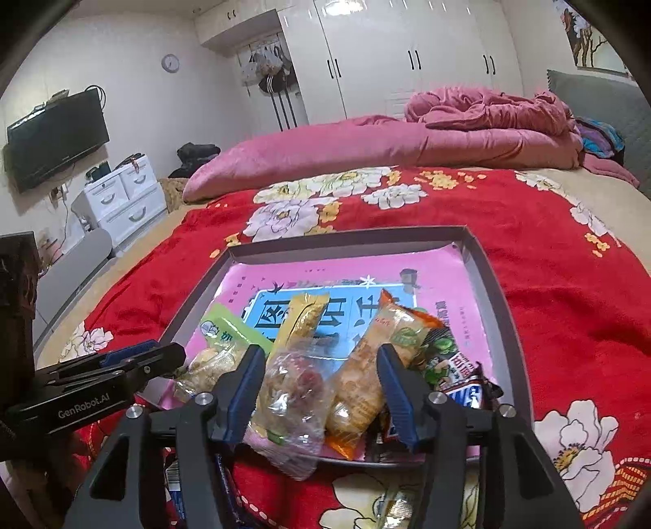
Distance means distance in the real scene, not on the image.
The segment joining point column 151, row 143 and point column 171, row 166 has a length of thirty-one centimetres.
The range from the camera to point column 183, row 103 is one hundred seventy centimetres.
Measured point to point, point column 123, row 217 and point column 160, row 280 are one hundred twenty-four centimetres apart.
Seen from the camera, of point column 160, row 280 and point column 171, row 166 the further one is point column 171, row 166.
The distance between the lens and point column 156, row 165 is one hundred sixty centimetres.
From the lens, point column 161, row 249 is about forty-seven centimetres away.
